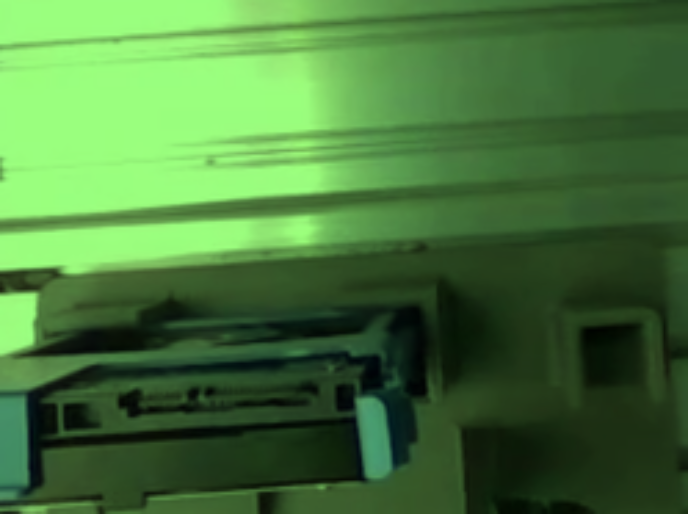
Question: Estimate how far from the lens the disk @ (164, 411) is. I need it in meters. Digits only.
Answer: 0.228

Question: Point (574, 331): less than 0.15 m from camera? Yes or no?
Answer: no

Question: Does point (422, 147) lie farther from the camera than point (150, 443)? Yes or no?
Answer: yes

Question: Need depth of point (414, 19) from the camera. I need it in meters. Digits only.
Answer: 0.369

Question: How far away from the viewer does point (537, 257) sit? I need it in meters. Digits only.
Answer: 0.366

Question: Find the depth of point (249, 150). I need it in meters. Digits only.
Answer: 0.379

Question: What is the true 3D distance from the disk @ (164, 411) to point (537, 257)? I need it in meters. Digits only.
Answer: 0.176

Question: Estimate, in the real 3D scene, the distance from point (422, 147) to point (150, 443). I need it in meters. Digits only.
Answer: 0.177

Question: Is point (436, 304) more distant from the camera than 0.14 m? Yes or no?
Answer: yes

